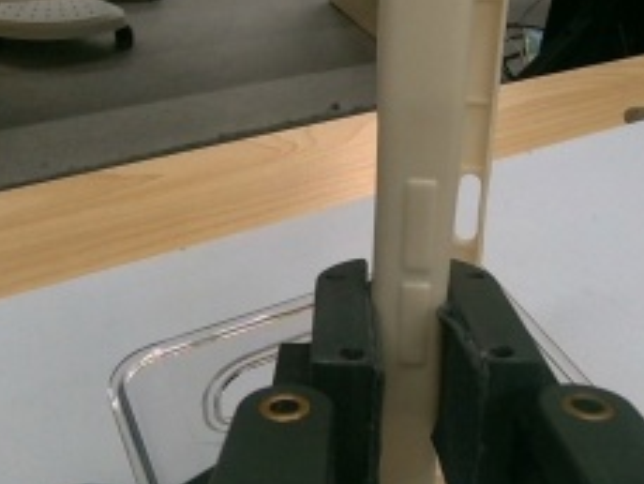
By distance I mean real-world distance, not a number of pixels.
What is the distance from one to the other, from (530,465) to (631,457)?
0.051 feet

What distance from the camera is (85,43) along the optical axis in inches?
66.20

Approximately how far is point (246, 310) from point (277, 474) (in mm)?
186

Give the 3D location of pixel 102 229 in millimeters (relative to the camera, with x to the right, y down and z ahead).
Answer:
(-107, -6, 302)

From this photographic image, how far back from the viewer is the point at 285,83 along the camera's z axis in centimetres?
161.1

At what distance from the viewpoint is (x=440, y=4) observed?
7.6 cm

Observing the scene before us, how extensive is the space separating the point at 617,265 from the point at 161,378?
8.24 inches

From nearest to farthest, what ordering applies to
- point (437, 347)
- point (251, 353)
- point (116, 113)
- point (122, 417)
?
point (437, 347)
point (122, 417)
point (251, 353)
point (116, 113)

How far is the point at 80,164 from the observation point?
1.305 m

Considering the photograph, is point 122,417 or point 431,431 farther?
point 122,417

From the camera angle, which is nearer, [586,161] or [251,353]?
[251,353]

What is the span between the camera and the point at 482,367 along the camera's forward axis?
2.96 inches

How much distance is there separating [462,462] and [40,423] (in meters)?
0.168

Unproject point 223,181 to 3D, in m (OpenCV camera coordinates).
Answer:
(-0.053, -0.033, 0.337)

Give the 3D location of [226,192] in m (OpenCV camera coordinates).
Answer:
(-0.051, -0.026, 0.329)

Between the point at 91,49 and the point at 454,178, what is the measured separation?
5.804 ft

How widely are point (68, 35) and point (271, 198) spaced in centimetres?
144.4

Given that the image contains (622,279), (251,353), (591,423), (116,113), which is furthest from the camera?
(116,113)

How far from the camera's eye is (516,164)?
0.335 m

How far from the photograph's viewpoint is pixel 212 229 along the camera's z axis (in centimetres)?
30.7

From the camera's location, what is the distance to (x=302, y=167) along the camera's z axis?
0.352 meters

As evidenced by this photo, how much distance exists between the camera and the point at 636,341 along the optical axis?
24.7cm

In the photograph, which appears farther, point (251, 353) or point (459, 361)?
point (251, 353)
